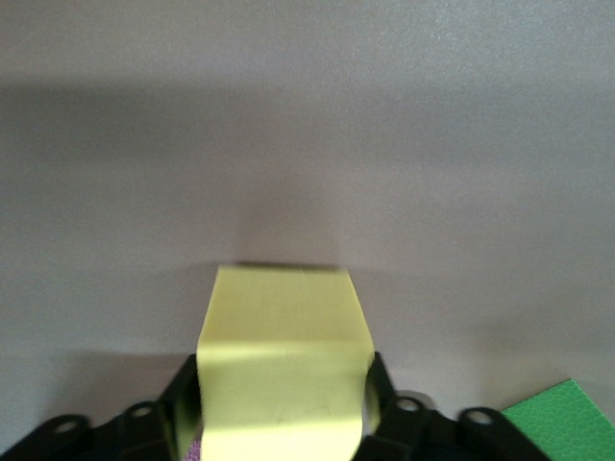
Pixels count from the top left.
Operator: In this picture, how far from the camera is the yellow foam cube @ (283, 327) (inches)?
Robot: 5.5
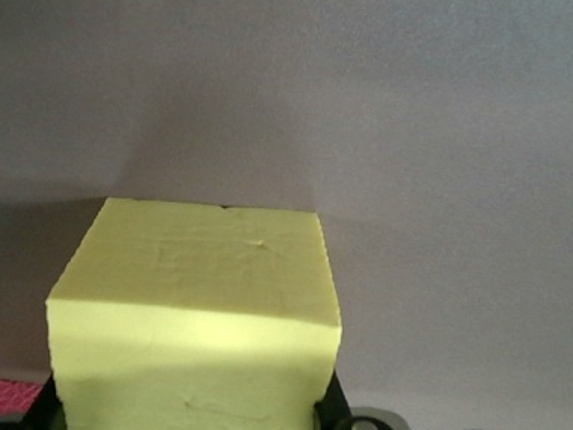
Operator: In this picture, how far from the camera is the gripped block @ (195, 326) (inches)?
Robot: 4.6
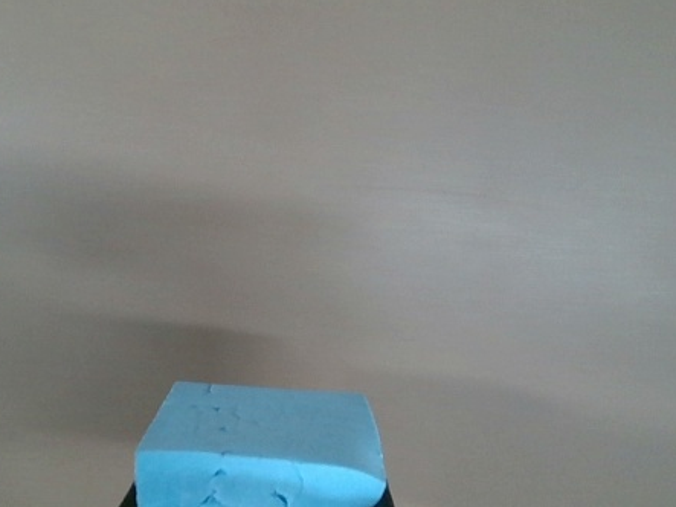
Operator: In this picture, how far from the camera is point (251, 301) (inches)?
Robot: 11.4
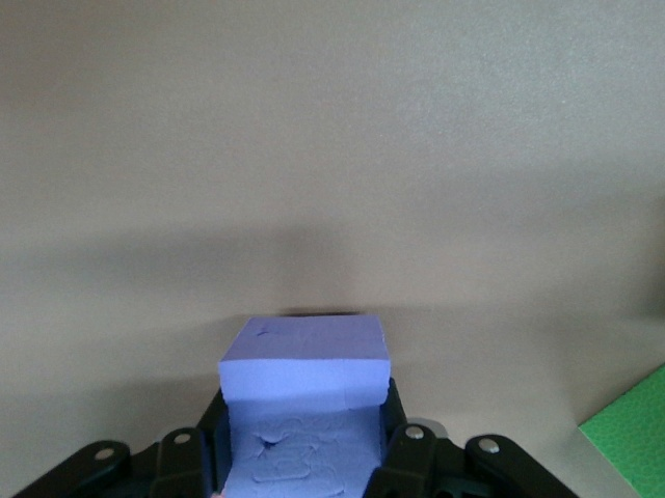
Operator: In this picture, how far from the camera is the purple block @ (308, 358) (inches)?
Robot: 5.1
